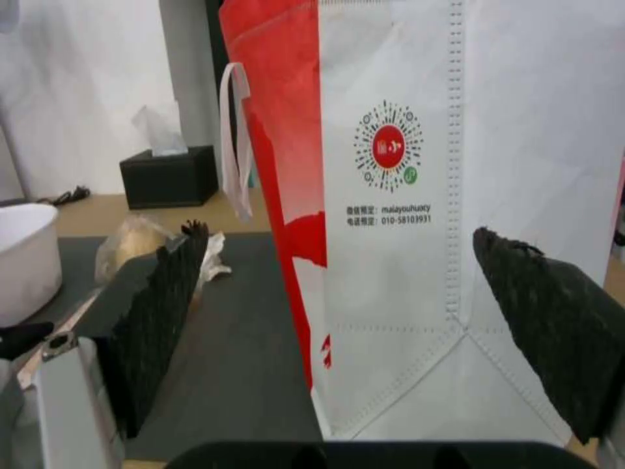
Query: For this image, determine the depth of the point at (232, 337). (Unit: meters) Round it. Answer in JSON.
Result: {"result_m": 0.41}
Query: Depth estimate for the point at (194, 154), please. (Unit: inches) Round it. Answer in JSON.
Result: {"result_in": 31}
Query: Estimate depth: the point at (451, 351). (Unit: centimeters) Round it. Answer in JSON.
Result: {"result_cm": 23}
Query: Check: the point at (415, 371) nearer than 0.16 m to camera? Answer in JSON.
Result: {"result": false}
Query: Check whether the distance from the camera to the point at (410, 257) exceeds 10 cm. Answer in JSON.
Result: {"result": true}
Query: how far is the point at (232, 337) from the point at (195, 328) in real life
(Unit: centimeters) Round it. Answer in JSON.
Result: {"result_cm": 6}
